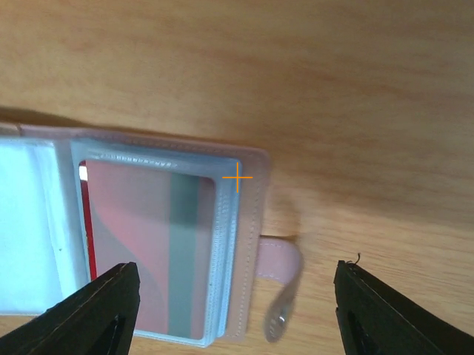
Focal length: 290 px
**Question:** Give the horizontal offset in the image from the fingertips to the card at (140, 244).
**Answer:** left 4.1 cm

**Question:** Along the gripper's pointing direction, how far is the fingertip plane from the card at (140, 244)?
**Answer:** 2.7 cm

